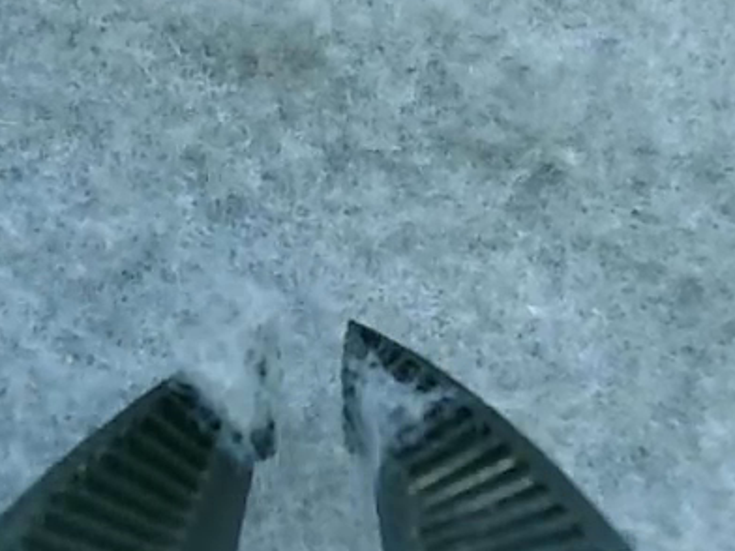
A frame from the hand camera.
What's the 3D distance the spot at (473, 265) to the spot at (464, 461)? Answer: 4 centimetres
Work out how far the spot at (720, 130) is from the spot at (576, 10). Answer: 3 centimetres
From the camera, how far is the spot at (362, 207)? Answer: 14 centimetres
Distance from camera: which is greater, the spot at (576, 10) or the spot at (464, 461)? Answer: The spot at (576, 10)
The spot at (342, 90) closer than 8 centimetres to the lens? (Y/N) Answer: N
